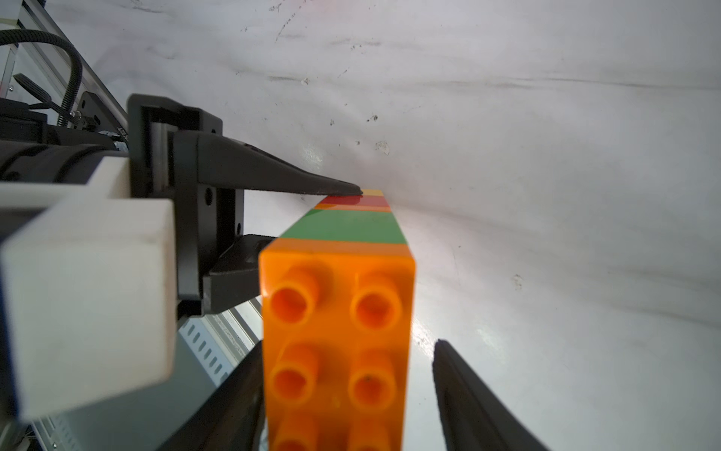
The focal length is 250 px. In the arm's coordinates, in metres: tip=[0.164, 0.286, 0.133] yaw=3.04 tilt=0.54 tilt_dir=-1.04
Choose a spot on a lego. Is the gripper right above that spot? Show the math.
Lego: pixel (339, 342)
Where the gripper would land: (353, 360)
Error right in the image ≈ 0.008 m (measured in the arm's xy plane; from this camera angle, the point appears left of the landing spot)
Error up in the image ≈ 0.024 m
Image right, in the arm's axes = (cos(yaw), sin(yaw)) = (cos(3.04), sin(3.04)) = (-0.995, 0.101)
Image up, in the arm's axes = (-sin(yaw), cos(yaw)) = (-0.101, -0.995)
Move = error right × image right + error up × image up = 0.008 × (-0.995, 0.101) + 0.024 × (-0.101, -0.995) = (-0.010, -0.023) m
New position = tip + move = (0.164, 0.286) + (-0.010, -0.023) = (0.154, 0.263) m
Distance to move = √((-0.010)² + (-0.023)²) = 0.025 m
Lined up (within 0.02 m)? 0.025 ≥ 0.02, so no
